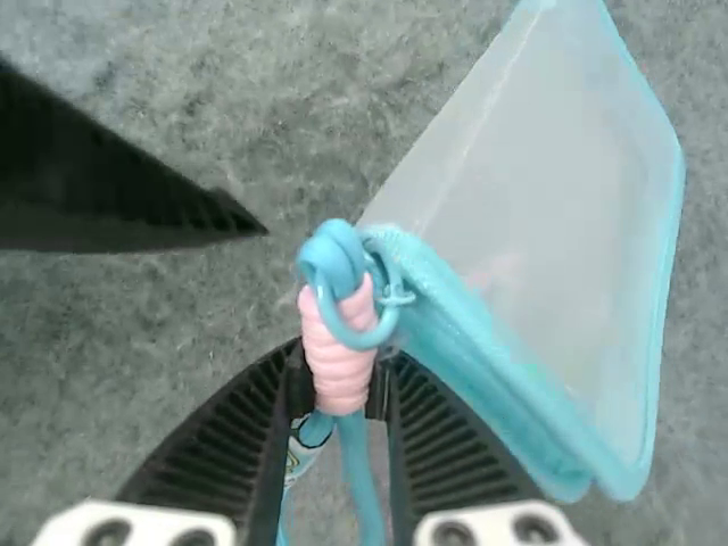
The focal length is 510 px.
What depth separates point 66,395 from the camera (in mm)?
224

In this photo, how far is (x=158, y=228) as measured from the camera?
89 millimetres

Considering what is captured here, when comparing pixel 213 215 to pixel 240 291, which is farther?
pixel 240 291

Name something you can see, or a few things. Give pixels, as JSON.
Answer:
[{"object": "blue ring", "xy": [341, 273]}, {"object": "blue cord", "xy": [367, 490]}]

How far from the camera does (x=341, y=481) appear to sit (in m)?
0.243

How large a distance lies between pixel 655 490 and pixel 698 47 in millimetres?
249

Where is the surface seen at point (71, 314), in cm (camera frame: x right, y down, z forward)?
(-13.3, 1.8, 22.6)

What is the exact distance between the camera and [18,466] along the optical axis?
0.719 ft

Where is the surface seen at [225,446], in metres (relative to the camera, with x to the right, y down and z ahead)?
(-0.026, 0.031, 0.091)

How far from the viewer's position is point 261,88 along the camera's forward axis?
0.810 ft

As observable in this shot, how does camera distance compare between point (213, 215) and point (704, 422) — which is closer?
point (213, 215)

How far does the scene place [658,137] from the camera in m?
0.280

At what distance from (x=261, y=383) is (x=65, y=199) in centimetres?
5.3

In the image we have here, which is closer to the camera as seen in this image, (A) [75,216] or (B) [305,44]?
(A) [75,216]

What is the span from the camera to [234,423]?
0.098 m

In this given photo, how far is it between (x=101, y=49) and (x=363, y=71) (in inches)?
4.76

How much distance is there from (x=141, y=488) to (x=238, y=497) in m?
0.015

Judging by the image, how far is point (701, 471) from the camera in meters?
0.275
